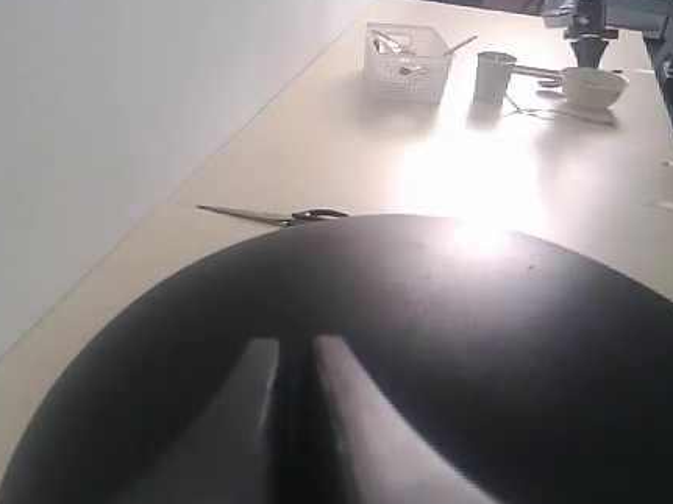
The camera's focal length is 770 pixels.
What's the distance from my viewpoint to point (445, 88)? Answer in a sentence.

It's roughly 1.30 meters from the lens.

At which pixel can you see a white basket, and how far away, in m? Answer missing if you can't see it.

(409, 58), 1.21 meters

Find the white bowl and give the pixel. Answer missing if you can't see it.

(589, 88)

